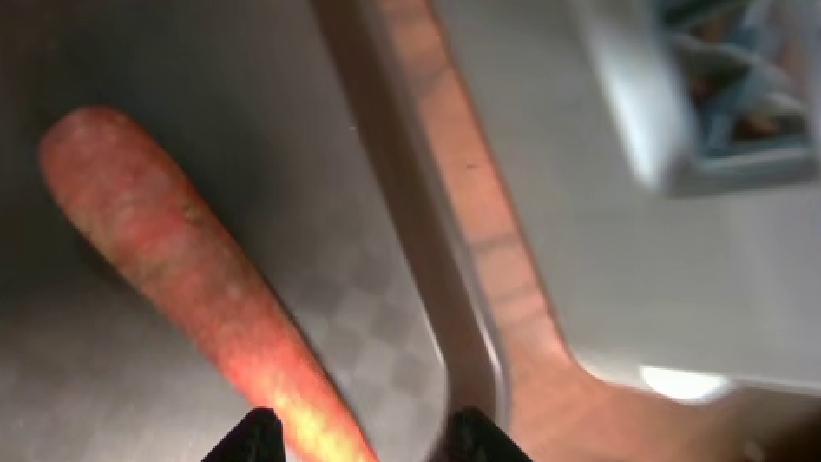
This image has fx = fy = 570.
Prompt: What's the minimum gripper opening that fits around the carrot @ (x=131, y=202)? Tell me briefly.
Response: The carrot @ (x=131, y=202) is approximately 2.3 centimetres in width.

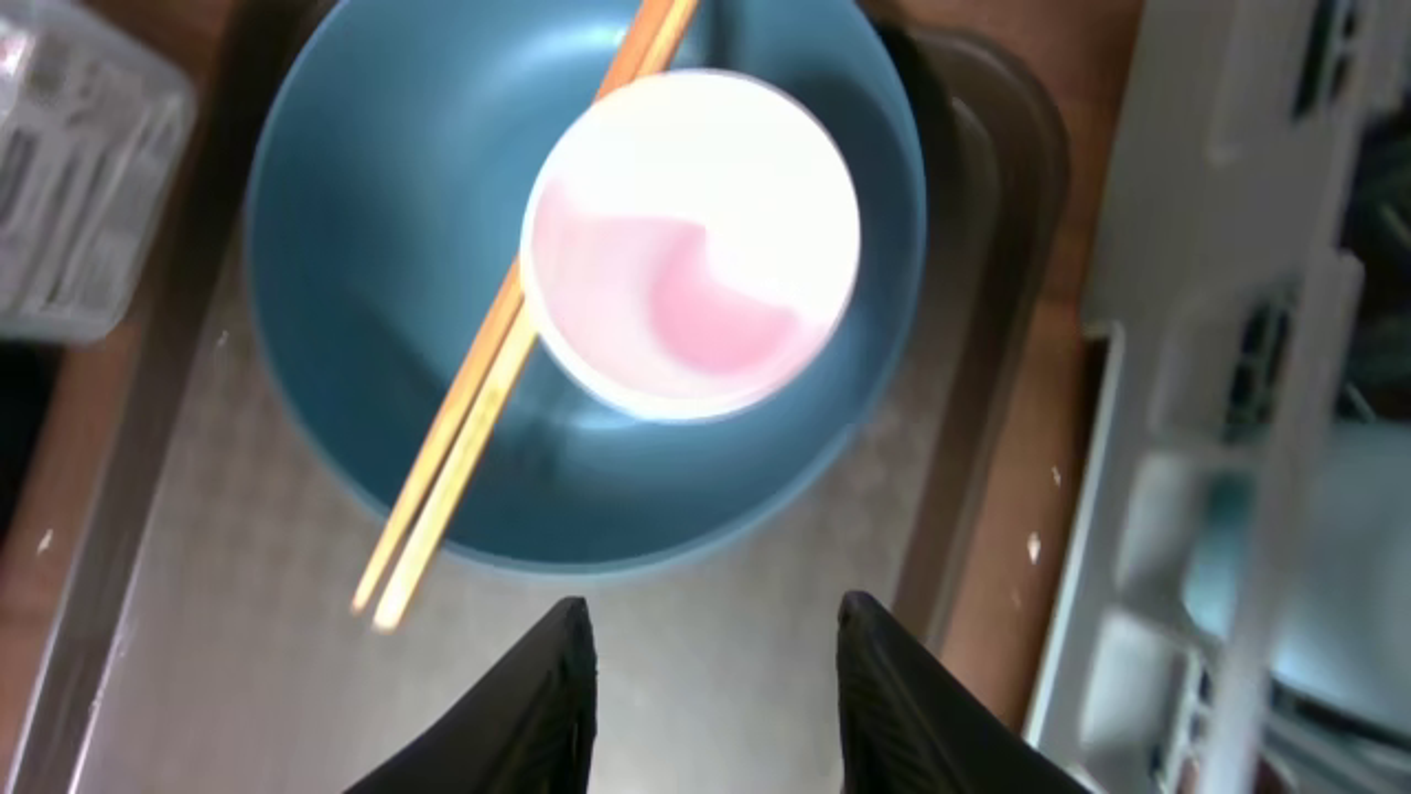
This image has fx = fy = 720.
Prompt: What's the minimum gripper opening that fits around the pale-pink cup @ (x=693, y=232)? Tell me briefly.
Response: The pale-pink cup @ (x=693, y=232) is approximately 7.5 centimetres in width.

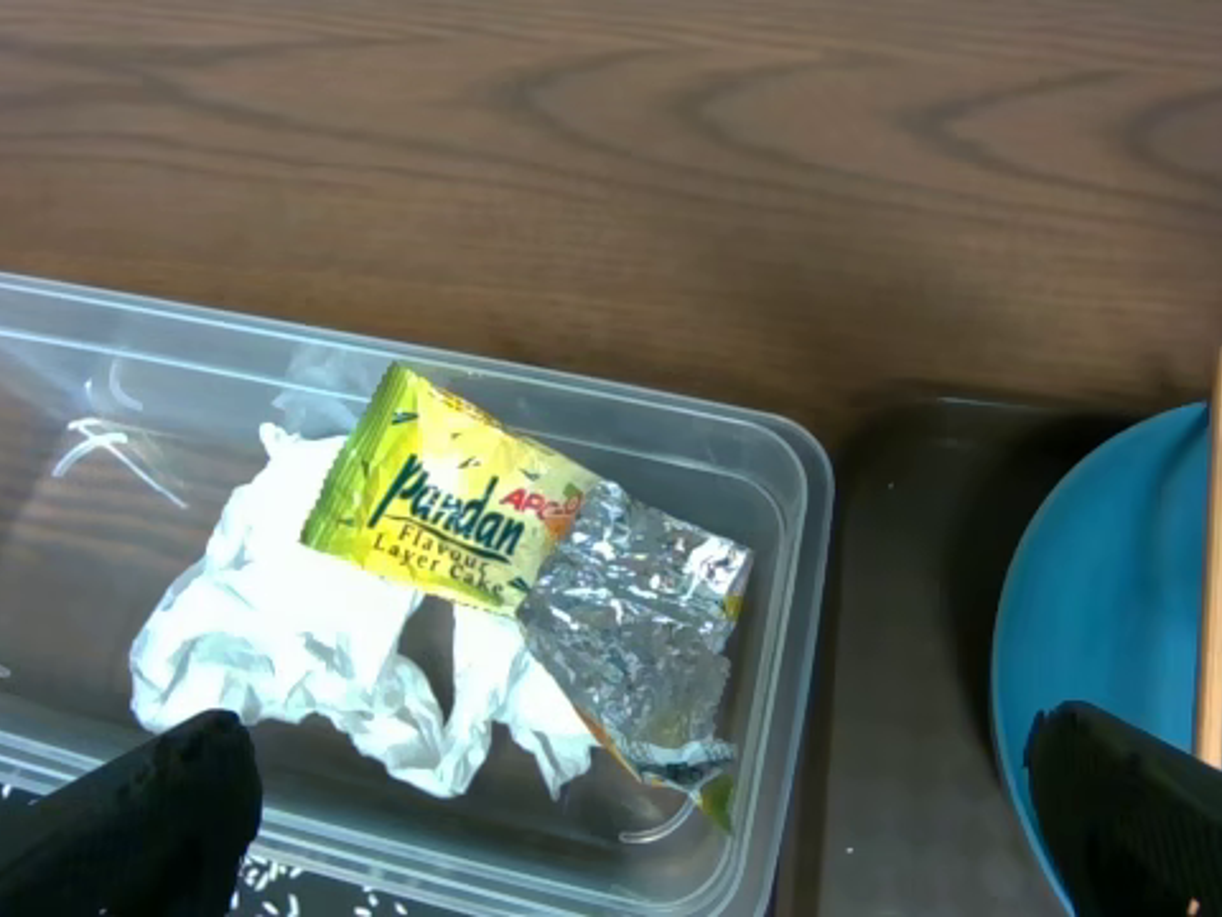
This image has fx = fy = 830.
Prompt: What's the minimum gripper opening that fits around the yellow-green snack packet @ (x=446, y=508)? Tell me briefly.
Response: The yellow-green snack packet @ (x=446, y=508) is approximately 6.5 centimetres in width.

